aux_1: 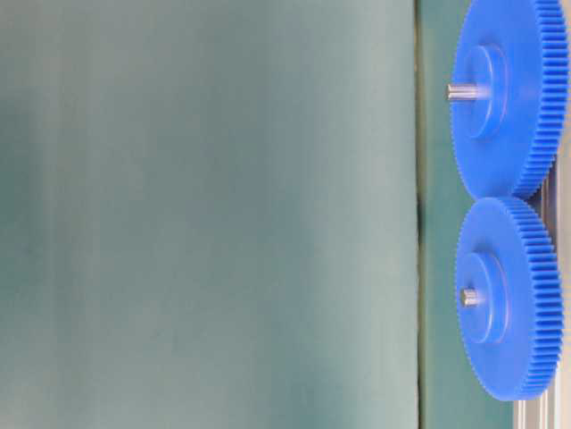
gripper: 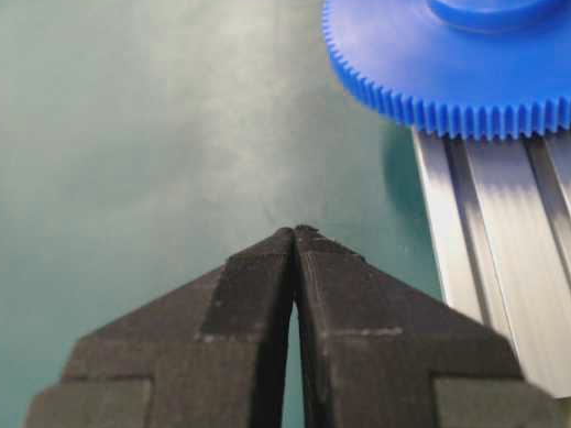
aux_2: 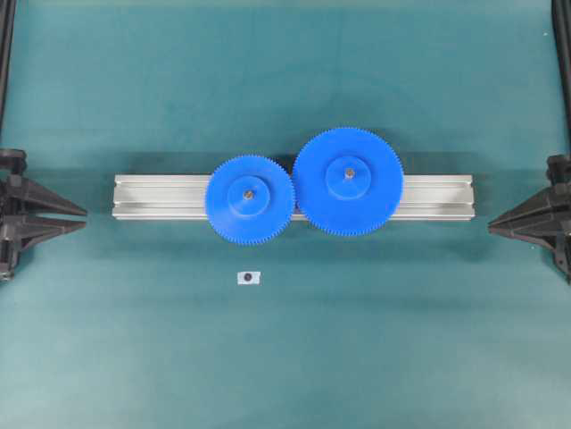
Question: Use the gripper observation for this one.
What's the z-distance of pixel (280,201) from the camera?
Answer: 0.333 m

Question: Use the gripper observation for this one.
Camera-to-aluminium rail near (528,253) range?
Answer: 0.256 m

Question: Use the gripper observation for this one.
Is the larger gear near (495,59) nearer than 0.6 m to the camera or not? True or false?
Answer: true

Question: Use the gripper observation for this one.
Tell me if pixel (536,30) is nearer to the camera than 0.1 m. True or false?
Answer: false

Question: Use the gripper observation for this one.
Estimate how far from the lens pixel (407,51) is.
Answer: 0.293 m

